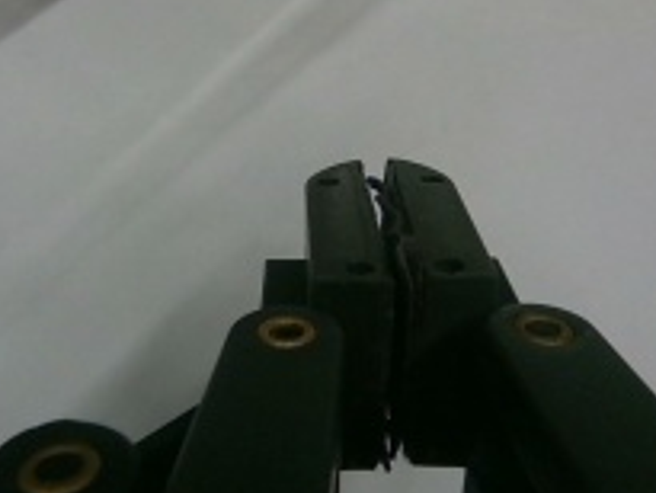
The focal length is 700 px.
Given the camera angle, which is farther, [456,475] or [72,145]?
[72,145]

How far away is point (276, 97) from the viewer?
0.593 feet

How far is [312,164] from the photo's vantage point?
0.174 metres

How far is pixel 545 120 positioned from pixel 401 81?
1.54 inches

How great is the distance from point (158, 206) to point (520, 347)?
0.114 metres

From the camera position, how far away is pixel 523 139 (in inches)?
7.09

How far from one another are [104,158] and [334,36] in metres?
0.071

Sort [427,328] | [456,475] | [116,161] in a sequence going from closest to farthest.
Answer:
[427,328] → [456,475] → [116,161]

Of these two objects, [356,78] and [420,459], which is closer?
[420,459]

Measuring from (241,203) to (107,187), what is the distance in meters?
0.033

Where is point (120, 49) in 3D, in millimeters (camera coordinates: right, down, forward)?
(-57, -54, 184)

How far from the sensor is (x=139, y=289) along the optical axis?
0.158 m

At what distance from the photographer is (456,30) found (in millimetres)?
193

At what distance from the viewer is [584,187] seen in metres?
0.176

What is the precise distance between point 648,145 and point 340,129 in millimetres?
80

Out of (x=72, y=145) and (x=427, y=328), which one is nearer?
(x=427, y=328)

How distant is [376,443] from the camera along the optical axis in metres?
0.083

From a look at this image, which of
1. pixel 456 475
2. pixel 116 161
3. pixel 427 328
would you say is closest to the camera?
pixel 427 328

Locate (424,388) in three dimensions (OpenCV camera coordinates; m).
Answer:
(0.011, 0.016, 0.082)

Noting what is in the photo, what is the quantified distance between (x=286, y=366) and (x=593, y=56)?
0.525 ft

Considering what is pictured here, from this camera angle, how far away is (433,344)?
0.266 ft

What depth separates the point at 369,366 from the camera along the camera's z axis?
0.082m

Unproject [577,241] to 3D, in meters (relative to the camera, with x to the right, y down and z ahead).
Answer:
(0.060, -0.001, 0.170)
